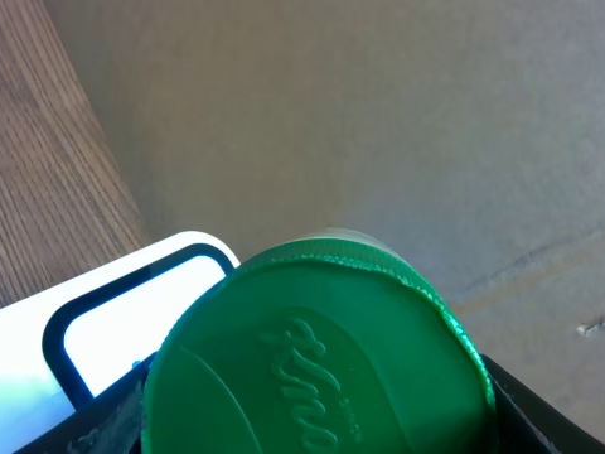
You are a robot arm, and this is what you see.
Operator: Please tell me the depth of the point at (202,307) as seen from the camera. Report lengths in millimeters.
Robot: 72 mm or so.
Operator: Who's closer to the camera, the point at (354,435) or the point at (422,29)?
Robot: Pretty sure it's the point at (354,435).
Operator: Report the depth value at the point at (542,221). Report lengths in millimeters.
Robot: The depth is 202 mm.
